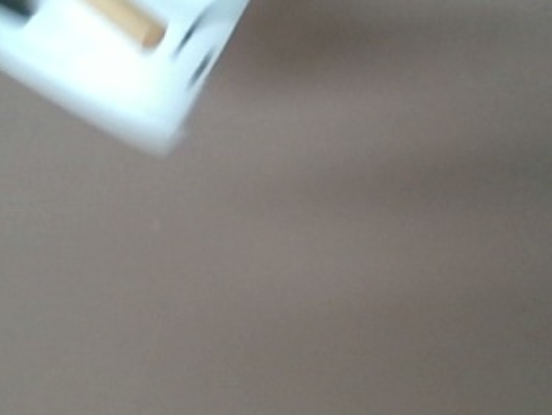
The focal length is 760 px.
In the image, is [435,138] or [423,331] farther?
[423,331]

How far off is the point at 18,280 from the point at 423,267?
0.305 metres

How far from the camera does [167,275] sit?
1.875 feet

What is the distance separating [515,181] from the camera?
21.65 inches

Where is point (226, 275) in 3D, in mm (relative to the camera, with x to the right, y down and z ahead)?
(-37, 50, 571)

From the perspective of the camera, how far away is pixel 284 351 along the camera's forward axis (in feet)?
1.923

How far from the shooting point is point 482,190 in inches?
21.73

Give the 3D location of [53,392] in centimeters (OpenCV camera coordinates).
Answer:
(-17.4, 14.5, 59.7)

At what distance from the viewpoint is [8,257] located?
0.570 metres

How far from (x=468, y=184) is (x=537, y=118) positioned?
0.220ft

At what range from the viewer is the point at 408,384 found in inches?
23.28

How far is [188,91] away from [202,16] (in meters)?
0.028

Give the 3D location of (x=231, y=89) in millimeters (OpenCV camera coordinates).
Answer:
(-31, -84, 536)

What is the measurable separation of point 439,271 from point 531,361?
0.105 metres

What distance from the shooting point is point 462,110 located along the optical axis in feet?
1.764

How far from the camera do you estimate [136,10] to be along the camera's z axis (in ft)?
0.665

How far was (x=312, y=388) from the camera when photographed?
59.3cm

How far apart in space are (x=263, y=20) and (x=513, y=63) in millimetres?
178

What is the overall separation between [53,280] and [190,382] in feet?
0.431

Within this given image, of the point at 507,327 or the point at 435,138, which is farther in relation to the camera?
the point at 507,327
